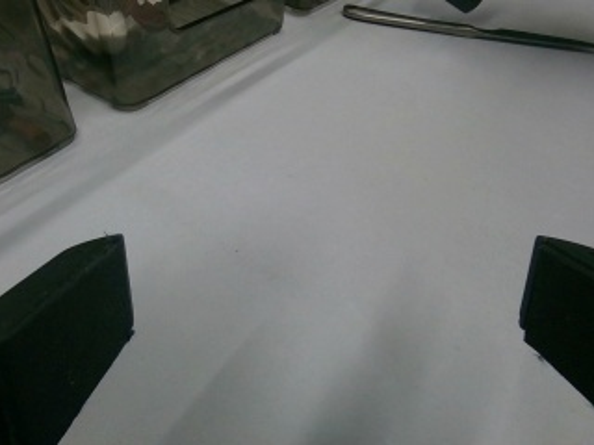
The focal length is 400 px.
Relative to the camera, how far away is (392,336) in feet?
0.482

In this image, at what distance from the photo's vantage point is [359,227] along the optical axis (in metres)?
0.180

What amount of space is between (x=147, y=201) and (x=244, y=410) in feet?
0.315

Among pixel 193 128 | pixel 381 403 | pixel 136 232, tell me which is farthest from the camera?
pixel 193 128

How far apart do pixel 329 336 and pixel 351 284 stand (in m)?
0.025

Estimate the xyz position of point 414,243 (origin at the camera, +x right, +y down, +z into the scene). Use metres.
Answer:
(0.052, 0.009, 0.178)

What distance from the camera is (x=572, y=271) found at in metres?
0.077

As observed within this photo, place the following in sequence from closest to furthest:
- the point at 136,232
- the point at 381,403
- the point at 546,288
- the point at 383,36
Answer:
1. the point at 546,288
2. the point at 381,403
3. the point at 136,232
4. the point at 383,36

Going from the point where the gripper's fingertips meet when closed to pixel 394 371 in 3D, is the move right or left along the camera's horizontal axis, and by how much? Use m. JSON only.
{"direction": "right", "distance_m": 0.026}

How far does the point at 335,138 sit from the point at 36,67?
0.140 meters

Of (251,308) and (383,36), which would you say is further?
(383,36)

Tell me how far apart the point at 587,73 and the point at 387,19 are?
0.540ft

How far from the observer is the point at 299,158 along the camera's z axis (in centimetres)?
20.5

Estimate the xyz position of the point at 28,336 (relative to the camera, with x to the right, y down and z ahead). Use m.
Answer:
(-0.037, 0.016, 0.055)

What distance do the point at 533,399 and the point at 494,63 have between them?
0.260 metres

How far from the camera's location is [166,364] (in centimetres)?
12.9

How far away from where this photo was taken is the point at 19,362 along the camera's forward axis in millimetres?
53

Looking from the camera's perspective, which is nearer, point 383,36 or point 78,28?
point 78,28

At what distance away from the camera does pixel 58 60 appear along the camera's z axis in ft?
0.687

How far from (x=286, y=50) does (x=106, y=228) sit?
0.183 metres

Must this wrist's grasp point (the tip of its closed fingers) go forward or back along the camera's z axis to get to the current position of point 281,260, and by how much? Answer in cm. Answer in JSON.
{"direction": "forward", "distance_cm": 4.8}

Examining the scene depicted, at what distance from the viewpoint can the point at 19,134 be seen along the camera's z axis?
0.163m

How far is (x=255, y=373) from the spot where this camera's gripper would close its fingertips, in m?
0.050

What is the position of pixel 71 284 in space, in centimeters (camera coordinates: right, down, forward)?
(-3.7, 1.0, 6.5)

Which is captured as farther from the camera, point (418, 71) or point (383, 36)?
point (383, 36)

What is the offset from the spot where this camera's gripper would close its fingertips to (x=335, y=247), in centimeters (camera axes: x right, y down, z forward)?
(0.8, 0.3, 5.7)

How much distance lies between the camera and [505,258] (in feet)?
0.591
